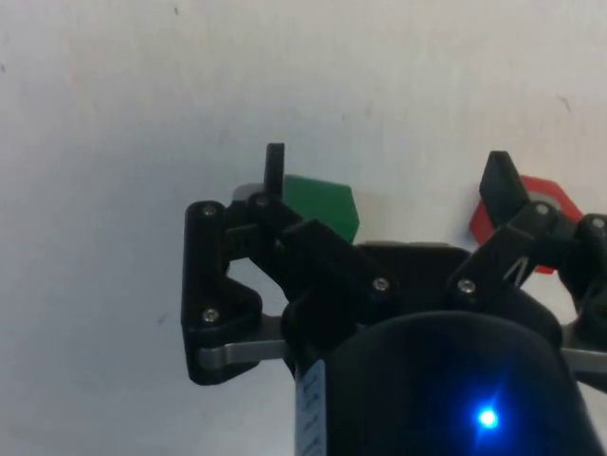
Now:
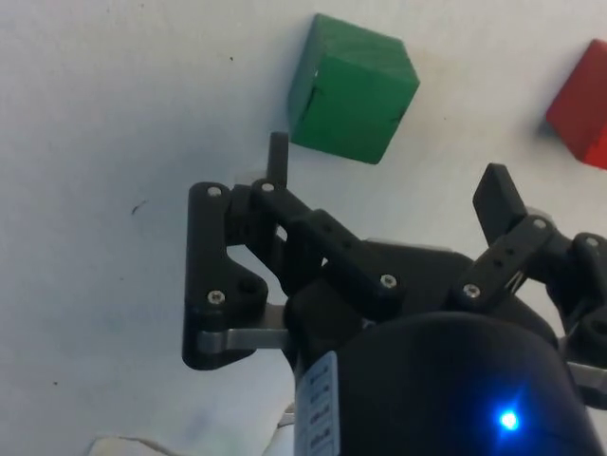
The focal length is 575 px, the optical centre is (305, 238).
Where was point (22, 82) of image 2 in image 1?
[74, 242]
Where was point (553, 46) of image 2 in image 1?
[461, 181]
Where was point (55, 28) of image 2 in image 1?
[97, 206]
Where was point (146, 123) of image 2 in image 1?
[166, 261]
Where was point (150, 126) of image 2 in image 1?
[169, 263]
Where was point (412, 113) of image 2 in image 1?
[364, 235]
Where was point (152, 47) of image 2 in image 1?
[167, 211]
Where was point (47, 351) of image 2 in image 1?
[97, 441]
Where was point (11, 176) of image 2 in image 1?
[67, 307]
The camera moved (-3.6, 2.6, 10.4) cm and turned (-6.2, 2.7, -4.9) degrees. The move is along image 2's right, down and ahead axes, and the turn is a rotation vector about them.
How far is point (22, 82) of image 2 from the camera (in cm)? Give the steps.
Same point in image 1: (74, 242)
Lens distortion: small
Without the rotation = (74, 242) rotated by (6.2, -2.7, 4.9) degrees = (43, 158)
Disparity in y = 158 - 82 = 76 px
Pixels from centre = 158 - 238 = -80 px
Depth = (focal length * move down - pixels from centre * move ahead) / disparity = (575 * 2.6 - (-80) * 10.4) / 76 = (1495 - (-832)) / 76 = 2327 / 76 = 30.6 cm
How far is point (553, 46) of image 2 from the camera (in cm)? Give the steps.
Same point in image 1: (461, 181)
Lens distortion: small
Without the rotation = (461, 181) rotated by (6.2, -2.7, 4.9) degrees = (441, 131)
Disparity in x = 441 - 553 = -112 px
Pixels from centre = 441 - 305 = 136 px
Depth = (focal length * move right - pixels from centre * move ahead) / disparity = (575 * (-3.6) - 136 * 10.4) / (-112) = (-2070 - 1414.4) / (-112) = -3484.4 / (-112) = 31.1 cm
